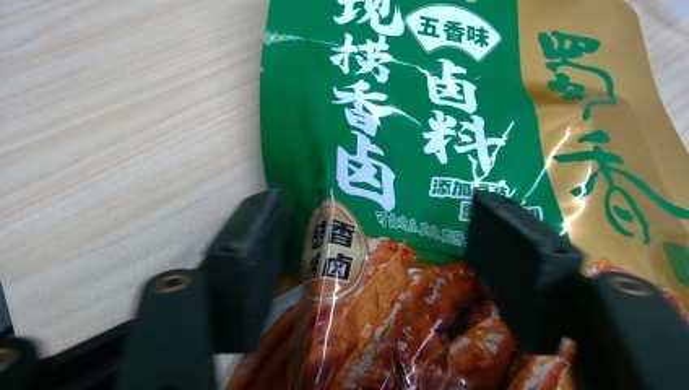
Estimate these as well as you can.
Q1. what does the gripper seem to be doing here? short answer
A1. It looks like it's grasping or about to pick up a food packet from the table.

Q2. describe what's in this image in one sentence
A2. A black gripper is positioned over a shiny green and gold food packet with Chinese writing and a picture of braised meat, lying on a light wood-grain surface.

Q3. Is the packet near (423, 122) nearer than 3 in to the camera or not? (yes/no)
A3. No.

